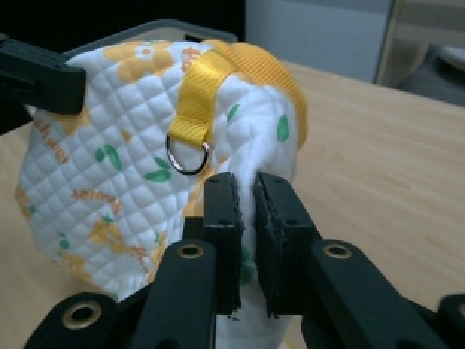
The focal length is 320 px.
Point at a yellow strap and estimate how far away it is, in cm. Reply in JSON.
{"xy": [212, 67], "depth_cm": 13.4}
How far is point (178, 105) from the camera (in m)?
0.142
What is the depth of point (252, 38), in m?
1.597
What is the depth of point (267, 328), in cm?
9.3
